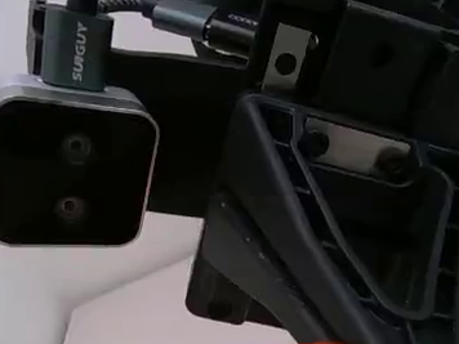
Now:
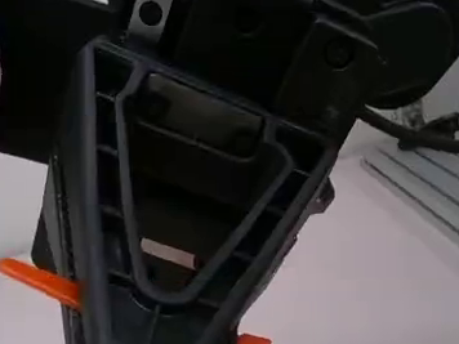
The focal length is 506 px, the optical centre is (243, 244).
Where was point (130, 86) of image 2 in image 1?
moved
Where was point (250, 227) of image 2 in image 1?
moved
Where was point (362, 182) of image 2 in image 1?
hidden
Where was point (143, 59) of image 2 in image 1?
moved
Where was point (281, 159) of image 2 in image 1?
moved
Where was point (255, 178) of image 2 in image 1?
moved
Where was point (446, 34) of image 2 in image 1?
moved
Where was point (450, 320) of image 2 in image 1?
out of view
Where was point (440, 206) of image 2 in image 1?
out of view
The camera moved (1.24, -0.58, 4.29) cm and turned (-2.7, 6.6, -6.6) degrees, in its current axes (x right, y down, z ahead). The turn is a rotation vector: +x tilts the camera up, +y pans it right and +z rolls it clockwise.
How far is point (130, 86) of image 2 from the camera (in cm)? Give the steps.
Same point in image 1: it moved, so can't triangulate
Depth ≈ 11.2 cm
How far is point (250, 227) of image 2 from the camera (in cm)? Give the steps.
Same point in image 1: it moved, so can't triangulate
Depth ≈ 10.1 cm
